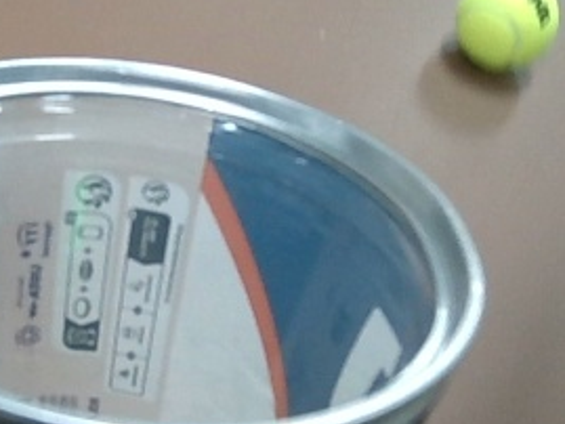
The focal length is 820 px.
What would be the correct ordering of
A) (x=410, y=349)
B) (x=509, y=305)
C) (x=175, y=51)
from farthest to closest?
(x=175, y=51) > (x=509, y=305) > (x=410, y=349)

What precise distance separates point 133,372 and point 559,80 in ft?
1.781

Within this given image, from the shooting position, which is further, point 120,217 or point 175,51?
point 175,51

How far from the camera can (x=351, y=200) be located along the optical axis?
15.4 centimetres

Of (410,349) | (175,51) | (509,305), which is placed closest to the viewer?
(410,349)

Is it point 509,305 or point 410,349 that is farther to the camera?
point 509,305

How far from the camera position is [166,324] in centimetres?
16.5

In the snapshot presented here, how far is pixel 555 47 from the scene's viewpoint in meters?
0.673

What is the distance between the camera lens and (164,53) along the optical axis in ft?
1.806

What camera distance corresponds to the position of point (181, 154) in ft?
0.519

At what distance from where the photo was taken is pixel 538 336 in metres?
0.469

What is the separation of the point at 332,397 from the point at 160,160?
0.056m

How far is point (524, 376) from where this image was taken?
0.447 m

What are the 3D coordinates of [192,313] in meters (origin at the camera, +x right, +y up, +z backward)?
(-0.019, -0.021, -0.164)

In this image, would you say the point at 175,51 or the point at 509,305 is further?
the point at 175,51

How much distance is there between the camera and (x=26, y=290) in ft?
0.514

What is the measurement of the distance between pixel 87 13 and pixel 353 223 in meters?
0.453

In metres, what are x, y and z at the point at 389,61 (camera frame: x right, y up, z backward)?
(0.073, 0.106, -0.606)

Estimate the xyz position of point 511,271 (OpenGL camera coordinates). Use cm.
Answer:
(12.9, -3.5, -49.7)

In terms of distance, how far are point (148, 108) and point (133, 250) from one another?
28 millimetres

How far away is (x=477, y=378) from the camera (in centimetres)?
43.8

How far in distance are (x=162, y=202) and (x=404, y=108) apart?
0.434 meters

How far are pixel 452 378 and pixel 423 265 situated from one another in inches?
11.99
